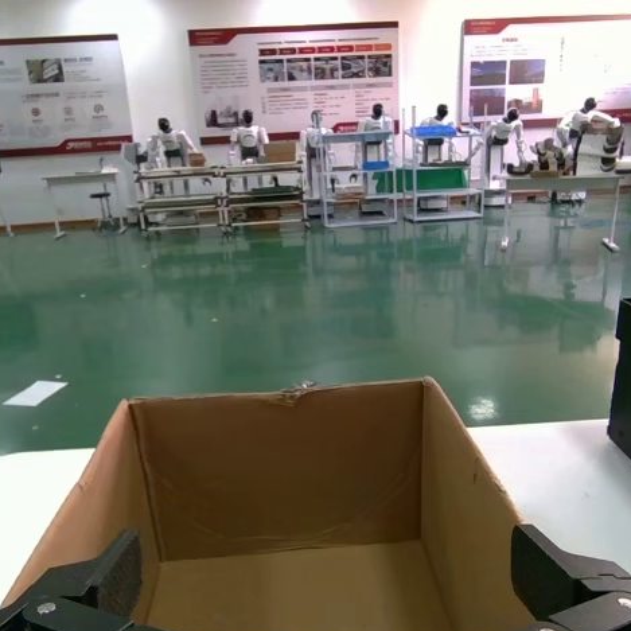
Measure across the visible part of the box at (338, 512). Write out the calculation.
Physical size ≈ 24.8 cm
Edges: (56, 514), (515, 511)
Size in the image = sqrt((515 - 56)^2 + (514 - 511)^2) = 459 px
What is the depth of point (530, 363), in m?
2.50
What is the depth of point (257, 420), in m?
0.41
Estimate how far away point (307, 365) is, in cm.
264.5
